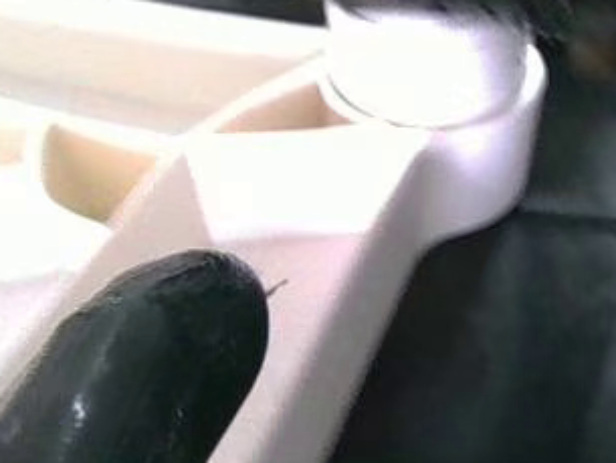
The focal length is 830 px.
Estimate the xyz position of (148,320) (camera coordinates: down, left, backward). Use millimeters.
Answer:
(8, 14, -77)

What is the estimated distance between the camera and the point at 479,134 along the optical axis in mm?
192

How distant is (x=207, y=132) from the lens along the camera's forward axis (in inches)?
7.56

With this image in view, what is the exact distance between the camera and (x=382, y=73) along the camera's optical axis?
18.2 cm

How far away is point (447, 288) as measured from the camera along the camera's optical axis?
210mm

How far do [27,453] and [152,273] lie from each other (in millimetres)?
28

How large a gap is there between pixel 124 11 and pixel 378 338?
120 millimetres

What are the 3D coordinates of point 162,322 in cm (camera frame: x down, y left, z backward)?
(0.8, 1.3, -7.7)

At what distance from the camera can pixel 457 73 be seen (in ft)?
0.586

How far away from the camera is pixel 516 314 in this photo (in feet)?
0.657

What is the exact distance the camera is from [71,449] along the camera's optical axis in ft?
0.213

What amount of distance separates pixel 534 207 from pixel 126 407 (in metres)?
0.175

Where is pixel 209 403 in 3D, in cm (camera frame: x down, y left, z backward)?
(1.6, 0.9, -8.0)

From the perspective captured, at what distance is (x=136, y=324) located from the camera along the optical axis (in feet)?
0.249

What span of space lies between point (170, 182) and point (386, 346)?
0.209 feet

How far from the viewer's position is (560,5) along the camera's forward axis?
0.126m
